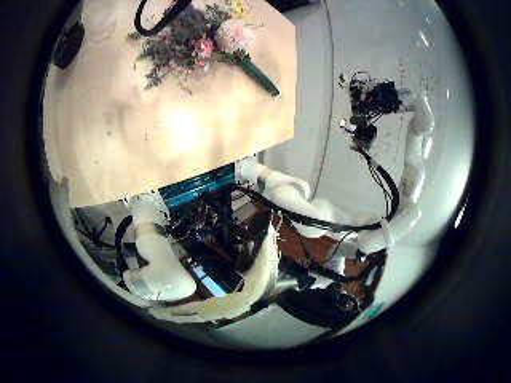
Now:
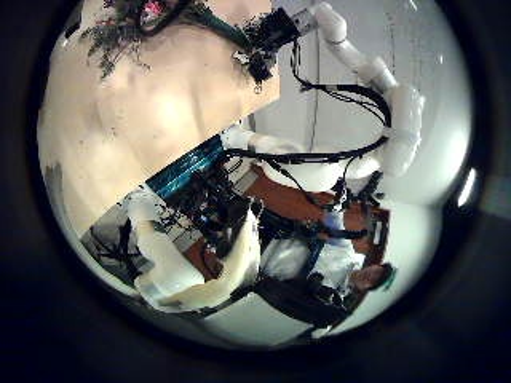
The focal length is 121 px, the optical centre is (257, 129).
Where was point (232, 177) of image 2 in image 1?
[233, 205]
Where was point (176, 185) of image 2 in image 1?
[183, 199]
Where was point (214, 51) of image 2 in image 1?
[248, 93]
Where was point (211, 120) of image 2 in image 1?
[231, 150]
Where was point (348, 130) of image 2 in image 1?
[355, 176]
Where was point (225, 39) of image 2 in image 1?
[259, 85]
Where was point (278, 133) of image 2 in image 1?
[286, 171]
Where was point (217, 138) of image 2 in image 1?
[232, 165]
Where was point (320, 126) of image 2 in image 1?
[328, 170]
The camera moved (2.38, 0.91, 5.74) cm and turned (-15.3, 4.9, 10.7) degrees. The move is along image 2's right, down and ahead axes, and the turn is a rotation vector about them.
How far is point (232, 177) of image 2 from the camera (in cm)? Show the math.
Match in image 1: (233, 205)
Lens distortion: too large to triangulate
Depth: about 160.8 cm
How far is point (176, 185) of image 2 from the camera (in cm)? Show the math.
Match in image 1: (183, 199)
Lens distortion: too large to triangulate
Depth: about 37.3 cm
